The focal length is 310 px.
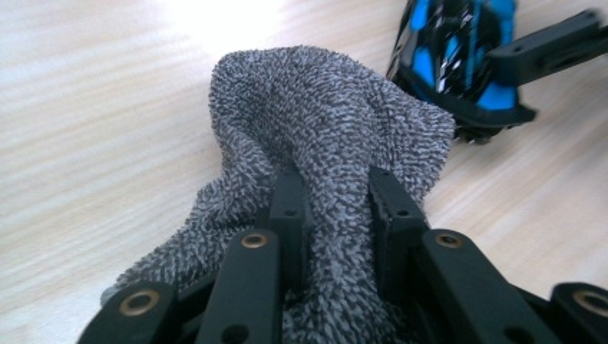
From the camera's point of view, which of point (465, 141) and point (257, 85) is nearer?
point (257, 85)

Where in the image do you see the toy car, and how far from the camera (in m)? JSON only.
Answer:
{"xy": [461, 49], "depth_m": 0.162}

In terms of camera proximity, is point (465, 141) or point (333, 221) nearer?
point (333, 221)

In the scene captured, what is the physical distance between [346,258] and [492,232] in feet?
0.358

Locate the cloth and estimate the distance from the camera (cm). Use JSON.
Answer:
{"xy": [330, 121], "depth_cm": 9.2}

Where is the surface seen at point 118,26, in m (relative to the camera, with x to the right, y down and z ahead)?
(-0.108, -0.084, 0.178)

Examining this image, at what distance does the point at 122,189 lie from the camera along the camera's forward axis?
136mm

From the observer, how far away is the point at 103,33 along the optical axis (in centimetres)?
17.5

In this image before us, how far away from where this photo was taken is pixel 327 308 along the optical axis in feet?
0.237

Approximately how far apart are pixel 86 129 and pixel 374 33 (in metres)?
0.177

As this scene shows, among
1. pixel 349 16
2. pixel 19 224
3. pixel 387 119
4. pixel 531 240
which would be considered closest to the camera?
pixel 387 119

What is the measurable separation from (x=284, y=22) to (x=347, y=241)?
16.7cm

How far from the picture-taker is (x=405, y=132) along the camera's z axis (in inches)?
4.04

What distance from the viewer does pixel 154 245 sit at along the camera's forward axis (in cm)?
12.8

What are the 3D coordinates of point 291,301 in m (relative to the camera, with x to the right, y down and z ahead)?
(-0.003, 0.032, 0.076)

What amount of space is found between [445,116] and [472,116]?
3.4 centimetres

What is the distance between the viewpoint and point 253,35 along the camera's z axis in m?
0.190

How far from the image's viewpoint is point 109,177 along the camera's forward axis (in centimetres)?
13.8

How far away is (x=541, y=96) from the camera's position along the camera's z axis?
0.199m
